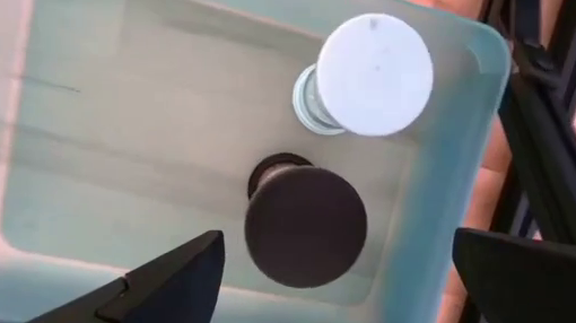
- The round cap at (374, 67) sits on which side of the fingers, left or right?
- right
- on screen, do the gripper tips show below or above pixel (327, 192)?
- below
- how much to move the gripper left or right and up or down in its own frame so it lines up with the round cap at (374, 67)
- 1.3 centimeters to the right / 4.8 centimeters up
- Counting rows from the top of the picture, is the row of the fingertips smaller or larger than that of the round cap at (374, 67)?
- larger
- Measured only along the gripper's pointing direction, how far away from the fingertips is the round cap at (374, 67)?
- 4.4 centimeters
